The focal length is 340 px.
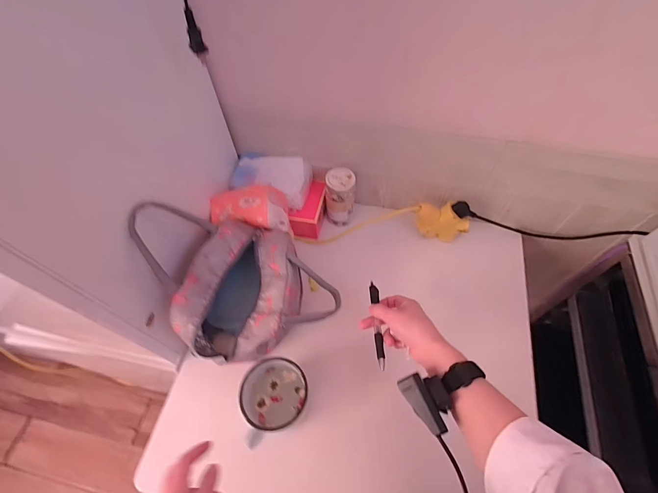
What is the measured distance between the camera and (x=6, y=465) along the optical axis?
45.66 inches

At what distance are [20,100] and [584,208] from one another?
886mm

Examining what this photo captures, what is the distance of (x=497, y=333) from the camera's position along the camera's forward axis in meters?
0.642

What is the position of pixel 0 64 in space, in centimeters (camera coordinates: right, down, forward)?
(-36.9, -20.4, 38.4)

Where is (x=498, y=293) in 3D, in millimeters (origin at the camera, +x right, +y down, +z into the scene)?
(325, 90, 654)

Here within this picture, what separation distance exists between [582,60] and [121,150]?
0.660 metres

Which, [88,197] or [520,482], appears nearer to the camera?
[520,482]

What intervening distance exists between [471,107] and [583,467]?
0.497 meters

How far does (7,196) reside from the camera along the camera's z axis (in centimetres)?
37.5

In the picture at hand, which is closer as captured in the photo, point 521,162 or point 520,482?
point 520,482

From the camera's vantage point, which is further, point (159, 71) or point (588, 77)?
point (159, 71)

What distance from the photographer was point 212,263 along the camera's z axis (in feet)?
1.731

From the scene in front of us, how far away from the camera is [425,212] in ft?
2.199

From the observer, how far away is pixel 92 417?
4.120ft

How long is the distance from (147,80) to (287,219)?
12.42 inches

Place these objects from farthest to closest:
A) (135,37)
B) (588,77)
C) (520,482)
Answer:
(135,37), (588,77), (520,482)

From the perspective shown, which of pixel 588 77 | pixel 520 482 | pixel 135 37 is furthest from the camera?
pixel 135 37

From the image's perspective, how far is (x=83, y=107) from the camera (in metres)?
0.476

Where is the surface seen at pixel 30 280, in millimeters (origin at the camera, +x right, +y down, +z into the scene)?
(-287, 33, 328)

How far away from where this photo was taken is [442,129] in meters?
0.596

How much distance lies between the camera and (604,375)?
671 mm

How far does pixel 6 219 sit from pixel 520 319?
75.1cm

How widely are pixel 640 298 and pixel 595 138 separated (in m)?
0.312
